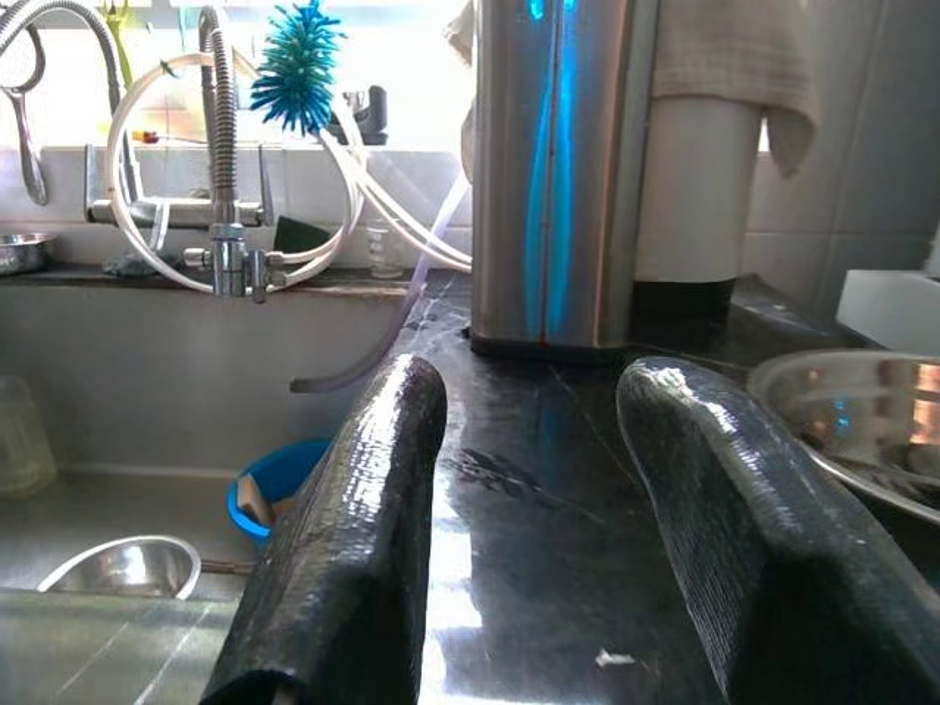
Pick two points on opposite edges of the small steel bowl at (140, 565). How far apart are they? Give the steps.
Actual size ~ 12.0 cm
Edge pixels: (68, 561), (200, 569)
Apparent size = sqrt((200 - 68)**2 + (569 - 561)**2) = 132 px
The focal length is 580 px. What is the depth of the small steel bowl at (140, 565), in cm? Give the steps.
Distance = focal length * actual size / apparent size = 580 * 12.0 / 132 = 52.7 cm
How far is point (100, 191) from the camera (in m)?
0.612
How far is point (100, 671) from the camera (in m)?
0.161
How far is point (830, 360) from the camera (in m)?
0.247
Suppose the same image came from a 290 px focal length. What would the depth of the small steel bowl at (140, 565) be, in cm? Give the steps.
Distance = focal length * actual size / apparent size = 290 * 12.0 / 132 = 26.4 cm
